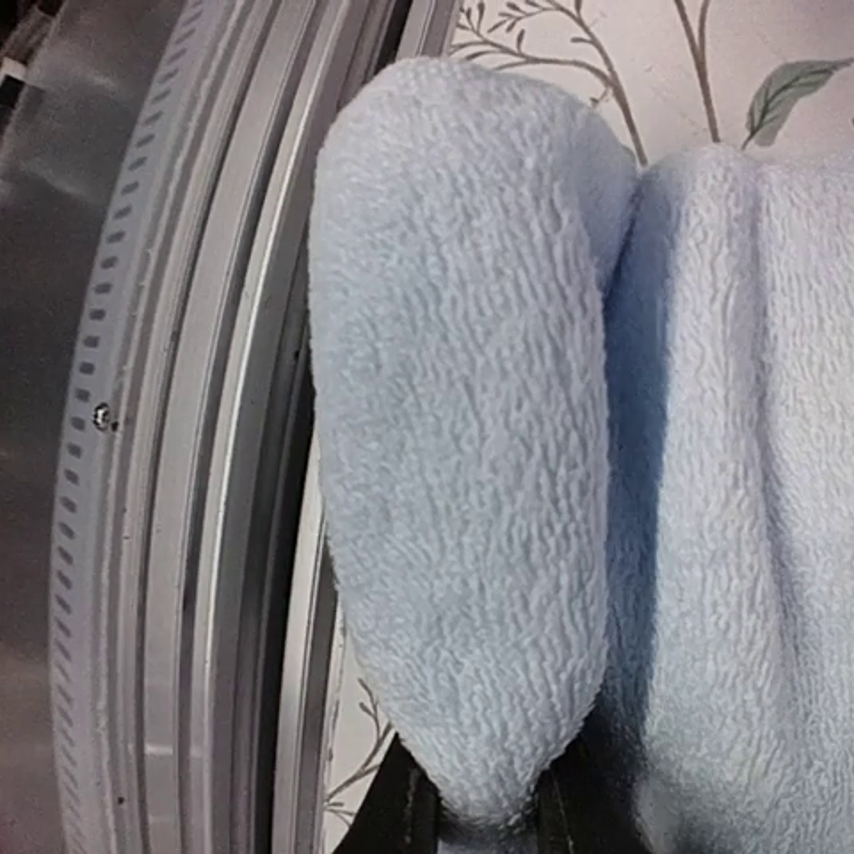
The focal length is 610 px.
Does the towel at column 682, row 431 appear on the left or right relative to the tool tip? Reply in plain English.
Right, as far as I can tell.

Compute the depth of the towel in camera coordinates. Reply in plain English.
It's 7 cm away.

